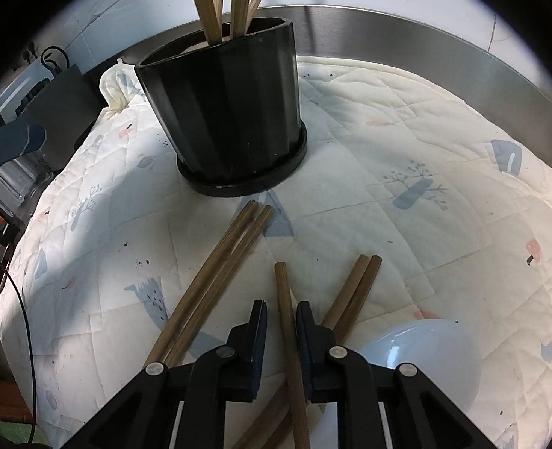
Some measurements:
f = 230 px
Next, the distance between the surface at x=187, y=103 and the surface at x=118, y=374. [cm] About 18 cm
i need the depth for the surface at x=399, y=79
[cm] About 17 cm
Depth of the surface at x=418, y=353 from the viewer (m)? About 0.10 m
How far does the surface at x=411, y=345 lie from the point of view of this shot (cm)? About 10 cm
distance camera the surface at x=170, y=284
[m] About 0.14 m
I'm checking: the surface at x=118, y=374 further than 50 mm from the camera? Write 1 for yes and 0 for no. 1
